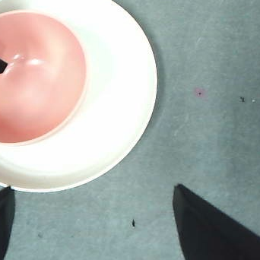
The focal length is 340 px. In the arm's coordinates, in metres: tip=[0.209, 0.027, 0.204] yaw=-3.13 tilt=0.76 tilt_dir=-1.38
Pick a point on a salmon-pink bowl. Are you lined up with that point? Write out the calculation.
Salmon-pink bowl: at (22, 78)
Where the gripper would land if lowered vertically: (127, 226)
Error right in the image ≈ -0.099 m
Error up in the image ≈ 0.140 m
Image right, in the arm's axes = (cos(yaw), sin(yaw)) = (cos(-3.13), sin(-3.13)) = (-1.000, -0.012)
Image up, in the arm's axes = (-sin(yaw), cos(yaw)) = (0.012, -1.000)
Move = error right · image right + error up · image up = -0.099 · (-1.000, -0.012) + 0.140 · (0.012, -1.000) = (0.101, -0.139) m
Target = tip + move = (0.209, 0.027) + (0.101, -0.139) = (0.310, -0.112) m
Distance to move = √(0.101² + (-0.139)²) = 0.172 m
Lined up (within 0.02 m)? 0.172 ≥ 0.02, so no
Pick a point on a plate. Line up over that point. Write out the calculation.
Plate: at (117, 78)
Where the gripper would land if lowered vertically: (127, 226)
Error right in the image ≈ -0.004 m
Error up in the image ≈ 0.134 m
Image right, in the arm's axes = (cos(yaw), sin(yaw)) = (cos(-3.13), sin(-3.13)) = (-1.000, -0.012)
Image up, in the arm's axes = (-sin(yaw), cos(yaw)) = (0.012, -1.000)
Move = error right · image right + error up · image up = -0.004 · (-1.000, -0.012) + 0.134 · (0.012, -1.000) = (0.006, -0.134) m
Target = tip + move = (0.209, 0.027) + (0.006, -0.134) = (0.215, -0.107) m
Distance to move = √(0.006² + (-0.134)²) = 0.134 m
Lined up before moving (within 0.02 m)? 0.134 ≥ 0.02, so no
